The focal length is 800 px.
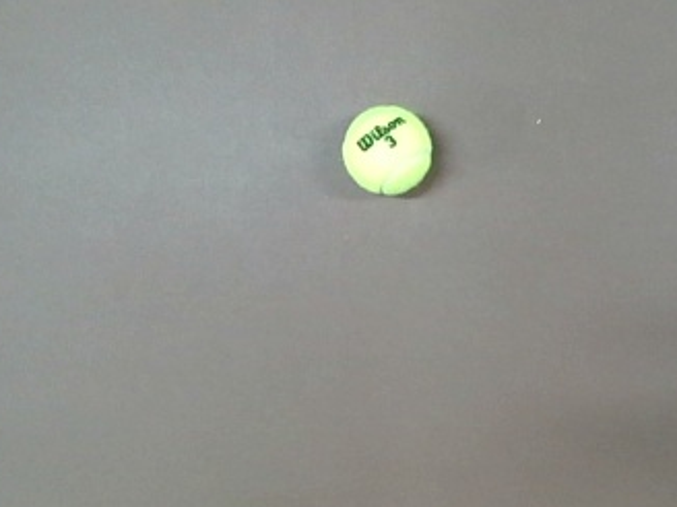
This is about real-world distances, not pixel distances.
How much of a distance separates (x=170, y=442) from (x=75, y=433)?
0.086 meters

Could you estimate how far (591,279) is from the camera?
2.103 ft

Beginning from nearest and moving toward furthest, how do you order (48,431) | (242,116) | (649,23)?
(649,23), (242,116), (48,431)

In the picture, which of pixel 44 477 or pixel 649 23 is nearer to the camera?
pixel 649 23

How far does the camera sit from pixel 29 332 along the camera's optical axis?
0.729 metres

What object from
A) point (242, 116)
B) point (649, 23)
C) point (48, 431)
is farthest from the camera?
point (48, 431)

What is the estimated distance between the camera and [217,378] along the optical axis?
70.1cm

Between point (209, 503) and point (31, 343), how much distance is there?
0.685 feet

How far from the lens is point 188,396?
706 mm

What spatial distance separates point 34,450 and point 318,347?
27.4 cm

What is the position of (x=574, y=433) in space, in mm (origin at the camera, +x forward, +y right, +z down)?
(648, 199, 152)

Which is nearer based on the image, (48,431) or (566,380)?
(566,380)

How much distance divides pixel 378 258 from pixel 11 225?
319 millimetres

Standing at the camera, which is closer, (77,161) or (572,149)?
(572,149)

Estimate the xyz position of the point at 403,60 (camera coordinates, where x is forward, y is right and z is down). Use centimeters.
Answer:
(66.1, 5.4, -15.6)

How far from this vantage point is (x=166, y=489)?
0.714 m

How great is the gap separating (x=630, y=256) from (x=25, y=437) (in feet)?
1.799

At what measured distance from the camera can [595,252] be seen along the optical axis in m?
0.640

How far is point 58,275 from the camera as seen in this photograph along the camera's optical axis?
72.2 cm

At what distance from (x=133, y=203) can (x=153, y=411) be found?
180 mm

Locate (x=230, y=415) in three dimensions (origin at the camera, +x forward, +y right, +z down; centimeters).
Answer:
(70.1, -9.2, 14.1)

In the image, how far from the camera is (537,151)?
0.645 metres

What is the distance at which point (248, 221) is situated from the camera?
69.0cm
